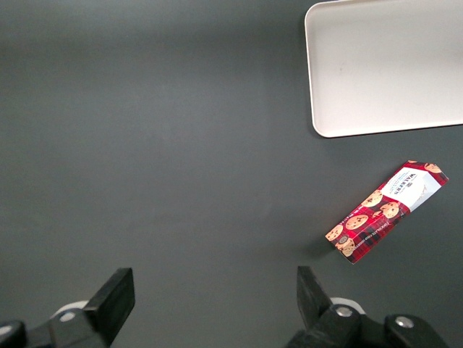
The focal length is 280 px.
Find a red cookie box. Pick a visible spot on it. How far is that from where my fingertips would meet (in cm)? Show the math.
Where the fingertips would meet: pixel (212, 267), depth ≈ 16.3 cm
Red cookie box: pixel (417, 180), depth ≈ 50.7 cm
Ahead = object depth - fingertip depth = 50.7 - 16.3 = 34.4 cm
Right of the fingertips ≈ 34.6 cm
Down from the fingertips ≈ -4.7 cm
Distance = √(ahead² + right² + down²) = √(34.4² + 34.6² + (-4.7)²) = 49.0 cm
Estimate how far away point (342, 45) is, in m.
0.57
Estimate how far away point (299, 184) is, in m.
0.59
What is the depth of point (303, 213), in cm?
59.7
